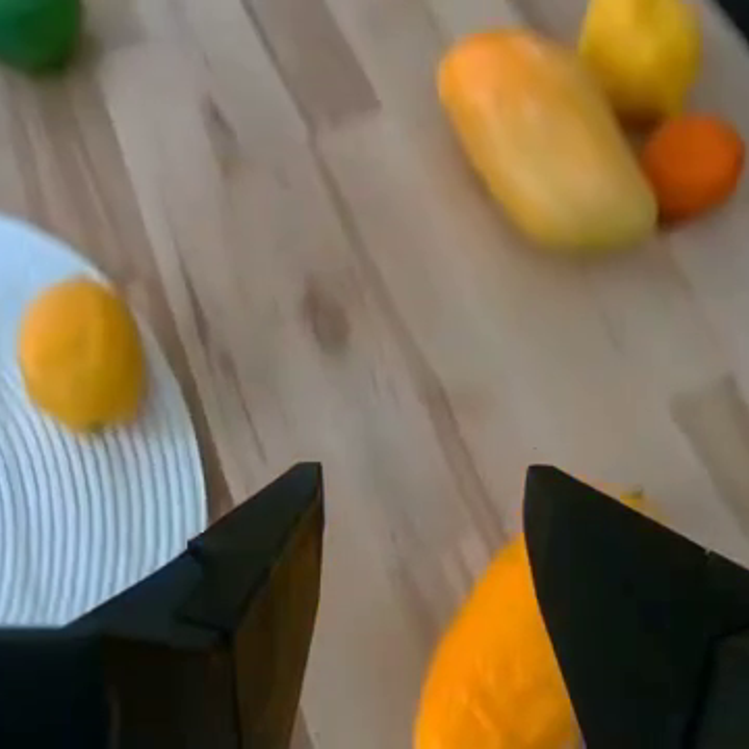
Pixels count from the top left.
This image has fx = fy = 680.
Hey, which is nearer the camera, the orange-yellow fruit at (498, 706) or the yellow fruit at (82, 350)?
the orange-yellow fruit
Length of the straight line joining the yellow fruit at (82, 350) and the orange-yellow fruit at (498, 706)?
approximately 19.5 centimetres
Determine the physical width of the orange fruit at (691, 157).
approximately 4.1 centimetres
Planning a pinch grasp on the yellow fruit at (82, 350): how wide is it?
approximately 4.5 centimetres
